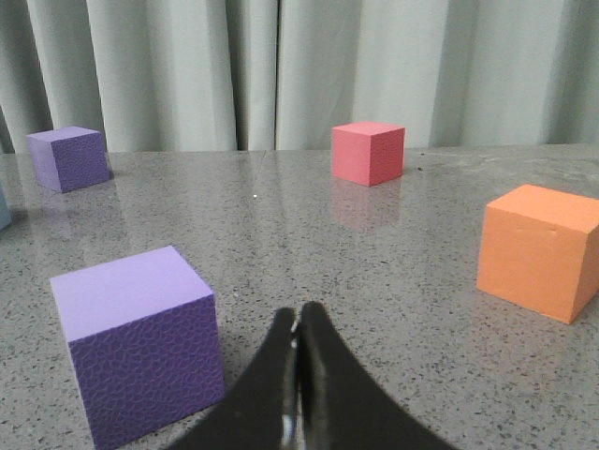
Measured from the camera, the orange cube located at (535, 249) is 28.1 cm away.
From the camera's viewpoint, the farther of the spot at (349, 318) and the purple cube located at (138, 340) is the spot at (349, 318).
